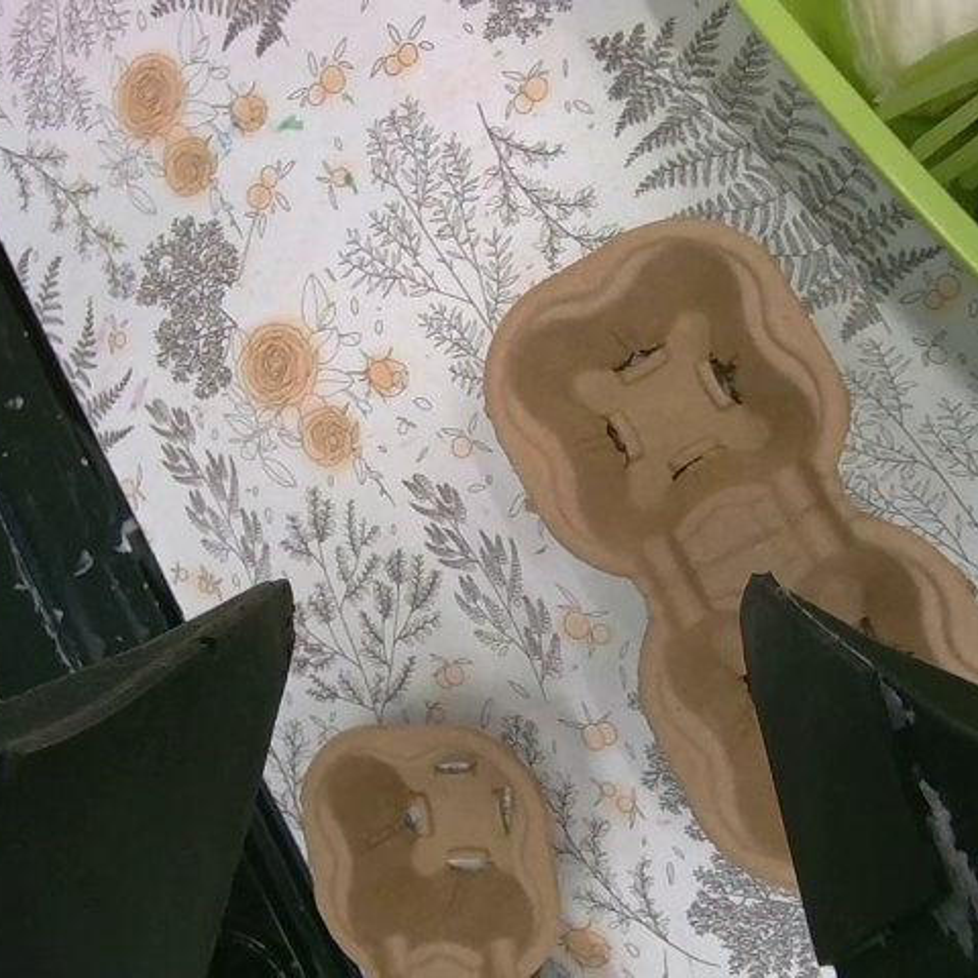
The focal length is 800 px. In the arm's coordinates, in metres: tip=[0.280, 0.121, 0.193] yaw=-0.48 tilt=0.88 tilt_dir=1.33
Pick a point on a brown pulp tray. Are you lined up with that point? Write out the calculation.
Brown pulp tray: at (426, 830)
Spot straight below the gripper: (620, 547)
Error right in the image ≈ -0.097 m
Error up in the image ≈ -0.135 m
Image right, in the arm's axes = (cos(yaw), sin(yaw)) = (cos(-0.48), sin(-0.48)) = (0.887, -0.462)
Image up, in the arm's axes = (-sin(yaw), cos(yaw)) = (0.462, 0.887)
Move = error right · image right + error up · image up = -0.097 · (0.887, -0.462) + (-0.135) · (0.462, 0.887) = (-0.148, -0.075) m
New position = tip + move = (0.280, 0.121) + (-0.148, -0.075) = (0.132, 0.046) m
Length of the move = √((-0.148)² + (-0.075)²) = 0.166 m
Lined up (within 0.02 m)? 0.166 ≥ 0.02, so no
